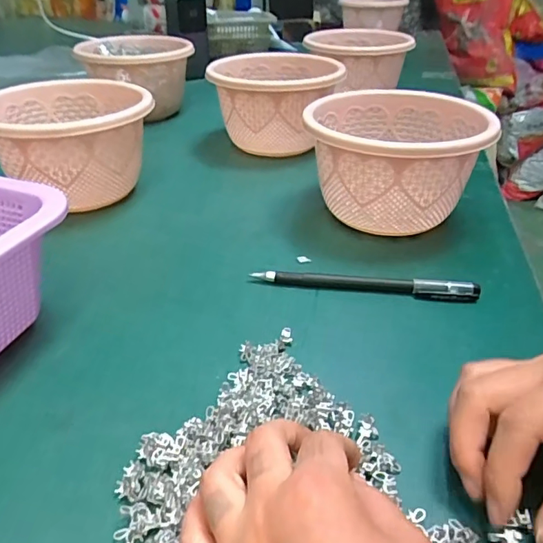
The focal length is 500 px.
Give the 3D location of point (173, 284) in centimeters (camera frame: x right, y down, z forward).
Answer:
(-7.0, 0.9, 35.6)

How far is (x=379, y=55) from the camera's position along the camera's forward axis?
633mm

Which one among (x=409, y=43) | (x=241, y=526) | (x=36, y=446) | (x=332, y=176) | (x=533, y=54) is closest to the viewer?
(x=241, y=526)

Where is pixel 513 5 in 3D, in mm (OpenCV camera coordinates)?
(1098, -1211, 2271)

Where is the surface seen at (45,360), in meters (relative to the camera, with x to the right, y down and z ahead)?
(-0.131, 0.051, 0.290)

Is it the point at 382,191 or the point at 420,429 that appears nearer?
the point at 420,429

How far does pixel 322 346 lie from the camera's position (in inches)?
11.77

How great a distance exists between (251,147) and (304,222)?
15.4 centimetres

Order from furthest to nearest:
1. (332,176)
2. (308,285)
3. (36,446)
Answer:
1. (332,176)
2. (308,285)
3. (36,446)

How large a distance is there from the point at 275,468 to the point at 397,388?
119 mm

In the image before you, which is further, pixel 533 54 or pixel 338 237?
pixel 533 54

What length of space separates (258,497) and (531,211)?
2197 mm

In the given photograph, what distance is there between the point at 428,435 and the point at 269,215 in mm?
239

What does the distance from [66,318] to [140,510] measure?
0.497 ft

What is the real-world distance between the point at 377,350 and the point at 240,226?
0.569ft

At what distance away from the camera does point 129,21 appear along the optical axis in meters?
1.160

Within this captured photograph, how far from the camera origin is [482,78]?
2088 millimetres

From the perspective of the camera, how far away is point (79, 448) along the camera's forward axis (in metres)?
0.238

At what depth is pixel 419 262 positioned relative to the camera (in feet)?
1.228

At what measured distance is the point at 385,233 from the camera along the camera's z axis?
403mm

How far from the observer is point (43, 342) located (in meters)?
0.301

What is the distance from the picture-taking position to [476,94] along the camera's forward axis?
1.914 m
